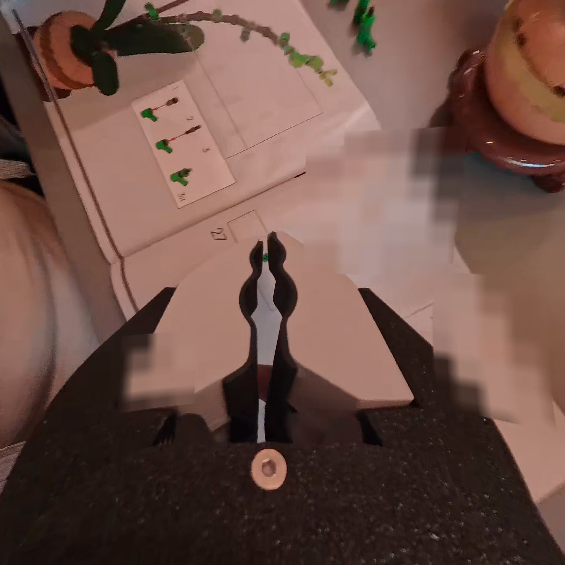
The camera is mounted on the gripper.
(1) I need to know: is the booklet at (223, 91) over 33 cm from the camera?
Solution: No.
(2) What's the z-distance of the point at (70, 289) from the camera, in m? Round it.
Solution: 0.20 m.
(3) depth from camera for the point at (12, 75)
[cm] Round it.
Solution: 17 cm.
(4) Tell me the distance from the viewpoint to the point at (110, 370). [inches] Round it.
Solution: 3 in.
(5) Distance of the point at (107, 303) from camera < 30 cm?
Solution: Yes.
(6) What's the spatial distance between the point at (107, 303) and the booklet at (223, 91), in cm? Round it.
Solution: 14 cm.
